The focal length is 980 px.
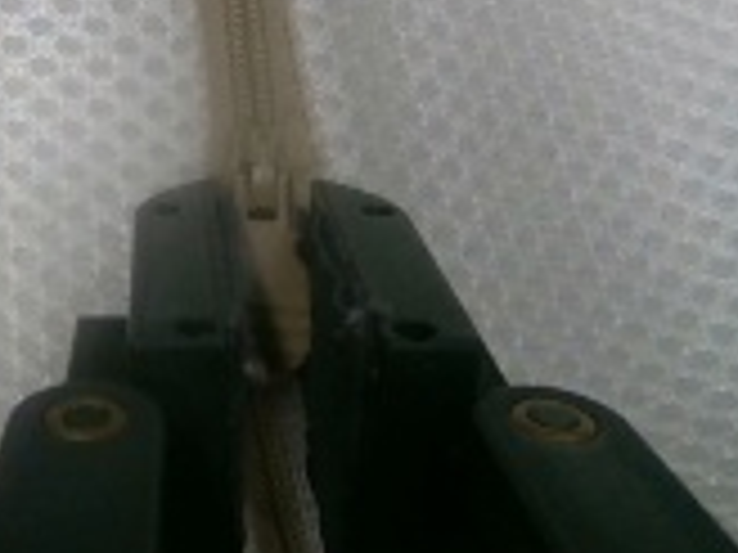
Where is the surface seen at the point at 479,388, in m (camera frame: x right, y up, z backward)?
(0.008, -0.008, -0.076)

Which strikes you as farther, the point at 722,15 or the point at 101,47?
the point at 722,15

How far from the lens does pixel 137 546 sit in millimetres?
57

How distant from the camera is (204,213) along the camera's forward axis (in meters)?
0.093

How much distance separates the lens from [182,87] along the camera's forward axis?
109 mm

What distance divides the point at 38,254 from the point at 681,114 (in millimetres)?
87

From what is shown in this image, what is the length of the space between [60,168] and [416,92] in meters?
0.049

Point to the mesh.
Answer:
(672, 24)

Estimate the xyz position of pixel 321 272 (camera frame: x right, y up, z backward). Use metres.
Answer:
(-0.005, 0.000, -0.089)

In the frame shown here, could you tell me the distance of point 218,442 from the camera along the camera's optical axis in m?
0.075

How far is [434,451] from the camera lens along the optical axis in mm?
77

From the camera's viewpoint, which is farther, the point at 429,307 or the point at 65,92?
the point at 65,92

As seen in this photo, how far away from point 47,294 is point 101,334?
0.078 feet

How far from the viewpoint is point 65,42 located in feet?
0.396

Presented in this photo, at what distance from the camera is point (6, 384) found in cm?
9.6

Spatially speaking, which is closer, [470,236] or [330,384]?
[330,384]

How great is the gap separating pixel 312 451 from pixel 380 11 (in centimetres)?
6.8

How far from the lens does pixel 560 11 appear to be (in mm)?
139
